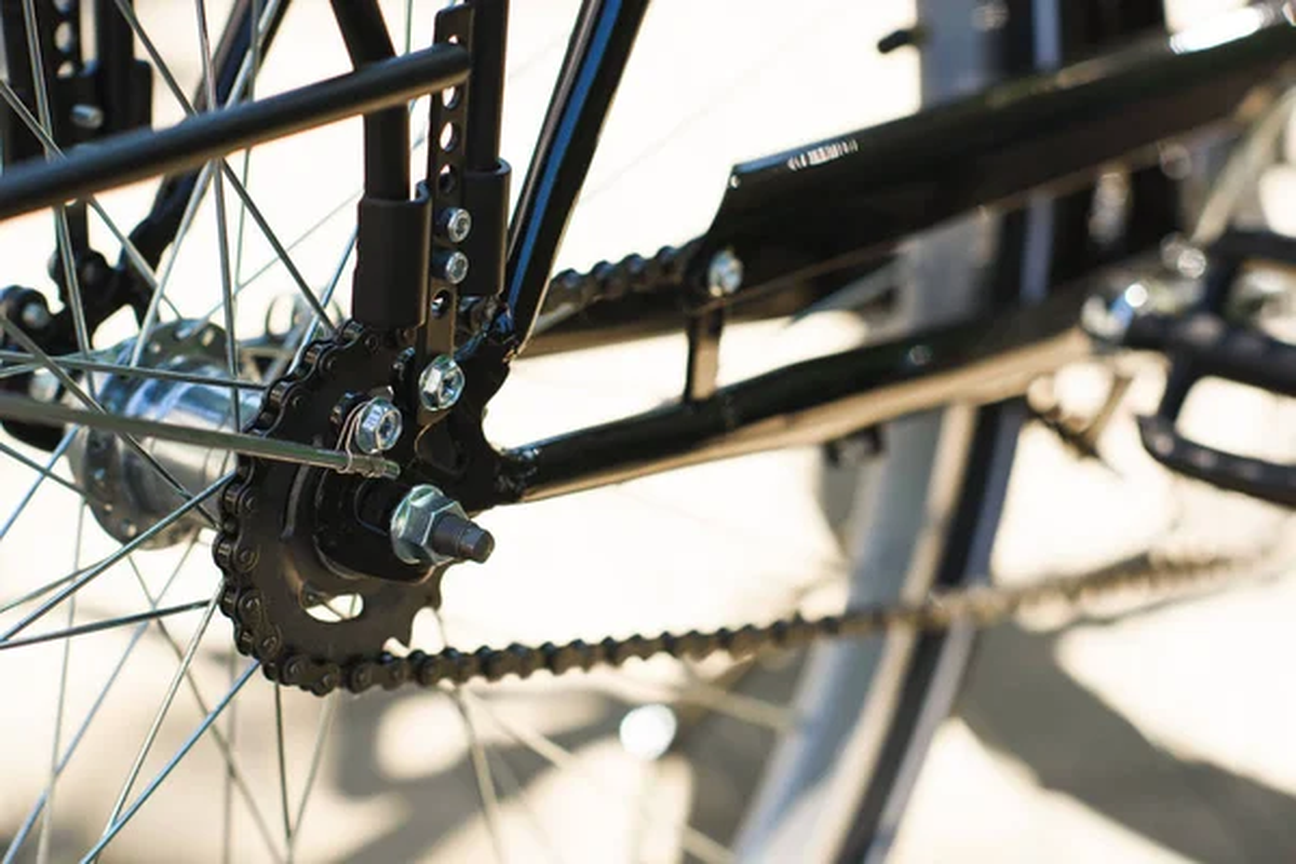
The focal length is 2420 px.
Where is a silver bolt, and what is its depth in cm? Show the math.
Position in the image: (437, 530)
Opposite edges: (392, 513), (491, 551)
Apparent span = √((491 − 392)² + (551 − 513)²) = 106 px
True span ≈ 2.4 cm
Distance = focal length × true span / apparent span = 2420 × 2.4 / 106 = 54.8 cm
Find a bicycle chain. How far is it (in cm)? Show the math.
Position in the image: (636, 644)
Opposite edges: (212, 549), (1258, 558)
Apparent span = √((1258 − 212)² + (558 − 549)²) = 1046 px
True span ≈ 26.5 cm
Distance = focal length × true span / apparent span = 2420 × 26.5 / 1046 = 61.3 cm
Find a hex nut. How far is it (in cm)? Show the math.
Position in the image: (420, 525)
Opposite edges: (409, 562), (433, 487)
Apparent span = √((433 − 409)² + (562 − 487)²) = 79 px
True span ≈ 1.8 cm
Distance = focal length × true span / apparent span = 2420 × 1.8 / 79 = 55.1 cm
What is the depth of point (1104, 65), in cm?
72.4
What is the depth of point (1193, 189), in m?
0.822
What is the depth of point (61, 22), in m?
0.608
